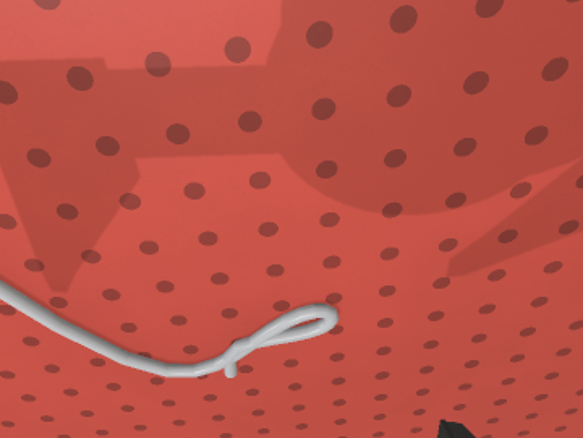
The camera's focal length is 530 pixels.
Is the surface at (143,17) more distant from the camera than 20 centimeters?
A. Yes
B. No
B. No
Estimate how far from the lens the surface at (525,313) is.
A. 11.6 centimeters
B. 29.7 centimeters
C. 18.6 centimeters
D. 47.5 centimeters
C. 18.6 centimeters
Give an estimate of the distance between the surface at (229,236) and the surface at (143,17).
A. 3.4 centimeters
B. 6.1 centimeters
B. 6.1 centimeters
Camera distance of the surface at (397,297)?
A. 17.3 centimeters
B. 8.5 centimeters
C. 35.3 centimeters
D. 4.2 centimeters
A. 17.3 centimeters
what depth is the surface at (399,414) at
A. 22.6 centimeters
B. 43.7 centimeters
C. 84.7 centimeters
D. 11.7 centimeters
A. 22.6 centimeters
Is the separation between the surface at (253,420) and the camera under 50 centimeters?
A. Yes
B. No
A. Yes
